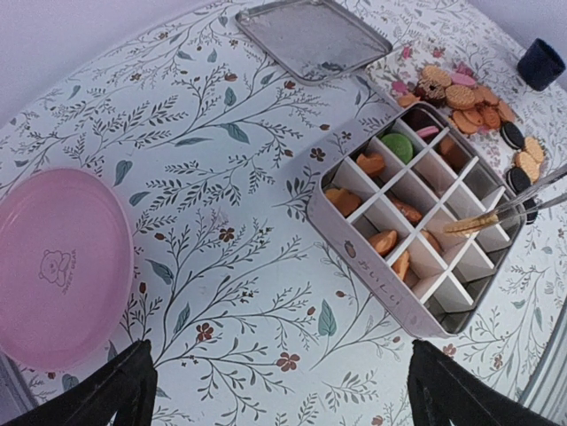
Operator: Would a small leftward shift of the gripper, as seen by the wrist camera, take it toward or away from the golden cookie seen at (459, 97)?
Robot: away from
Operator: If the camera were level and pointing due north, would the golden cookie seen at (459, 97) be toward the west or east?
Robot: east
Operator: Does the pink plate seen at (66, 239) come after or before the image centre in a right-to-left scan?
Robot: after
